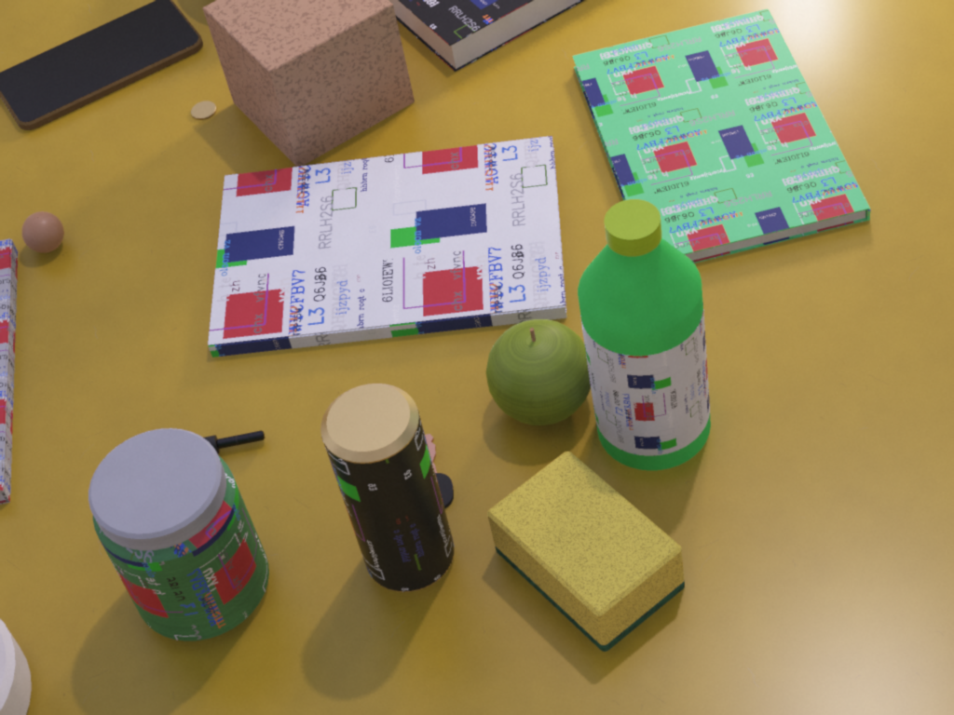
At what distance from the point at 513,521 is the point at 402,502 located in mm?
75

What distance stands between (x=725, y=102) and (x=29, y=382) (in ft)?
1.68

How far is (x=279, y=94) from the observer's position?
3.966 ft

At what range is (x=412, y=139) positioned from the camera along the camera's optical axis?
49.77 inches

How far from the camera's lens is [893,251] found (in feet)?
3.71

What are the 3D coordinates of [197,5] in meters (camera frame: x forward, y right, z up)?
(1.402, -0.224, 0.282)

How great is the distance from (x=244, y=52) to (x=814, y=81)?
0.40 metres

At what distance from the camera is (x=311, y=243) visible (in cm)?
119.3

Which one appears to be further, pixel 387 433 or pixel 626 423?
pixel 626 423

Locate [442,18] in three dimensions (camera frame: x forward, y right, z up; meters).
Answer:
(1.307, -0.026, 0.253)

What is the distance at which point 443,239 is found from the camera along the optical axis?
117.8 centimetres

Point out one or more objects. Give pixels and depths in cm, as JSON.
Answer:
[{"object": "book", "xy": [719, 137], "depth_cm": 120.4}, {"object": "box", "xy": [311, 68], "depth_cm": 121.2}]

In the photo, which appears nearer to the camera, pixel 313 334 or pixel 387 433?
pixel 387 433

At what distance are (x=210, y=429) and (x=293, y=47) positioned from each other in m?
0.28

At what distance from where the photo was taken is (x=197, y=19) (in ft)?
4.56

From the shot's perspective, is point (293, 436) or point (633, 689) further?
point (293, 436)

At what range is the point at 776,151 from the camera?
118.8 cm

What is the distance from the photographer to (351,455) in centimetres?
91.6
